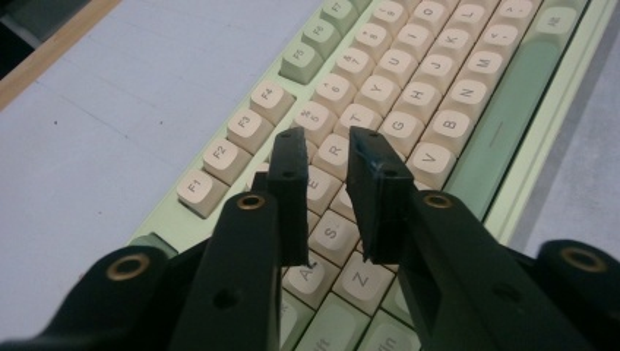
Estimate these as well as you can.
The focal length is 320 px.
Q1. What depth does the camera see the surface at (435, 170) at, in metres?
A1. 0.128 m

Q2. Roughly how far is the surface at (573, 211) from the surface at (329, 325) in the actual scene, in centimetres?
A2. 11.6 cm

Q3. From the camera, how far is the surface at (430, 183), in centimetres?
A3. 12.8 cm

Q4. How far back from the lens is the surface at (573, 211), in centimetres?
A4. 13.6 cm

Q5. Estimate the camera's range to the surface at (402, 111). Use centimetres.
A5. 14.7 cm

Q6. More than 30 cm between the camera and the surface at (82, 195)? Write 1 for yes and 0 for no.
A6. 0

